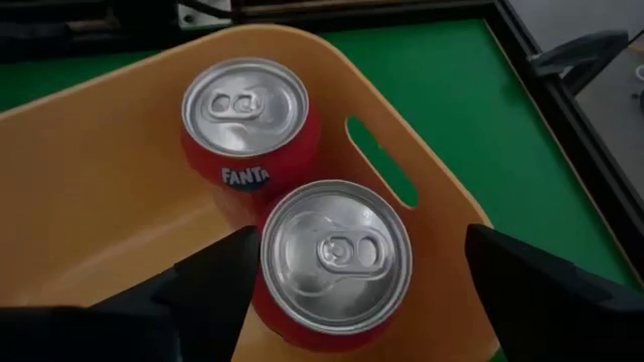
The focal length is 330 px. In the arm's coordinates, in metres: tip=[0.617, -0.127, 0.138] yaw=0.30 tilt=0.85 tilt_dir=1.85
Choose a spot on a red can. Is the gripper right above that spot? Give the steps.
Red can: pixel (335, 263)
Where the gripper would land: (353, 246)
Error right in the image ≈ -0.006 m
Error up in the image ≈ -0.006 m
Image right, in the arm's axes = (cos(yaw), sin(yaw)) = (cos(0.30), sin(0.30)) = (0.955, 0.296)
Image up, in the arm's axes = (-sin(yaw), cos(yaw)) = (-0.296, 0.955)
Move = error right × image right + error up × image up = -0.006 × (0.955, 0.296) + (-0.006) × (-0.296, 0.955) = (-0.004, -0.008) m
Goal = tip + move = (0.617, -0.127) + (-0.004, -0.008) = (0.613, -0.135) m
Length of the move = √((-0.004)² + (-0.008)²) = 0.009 m
Lined up (within 0.02 m)? 0.009 < 0.02, so yes
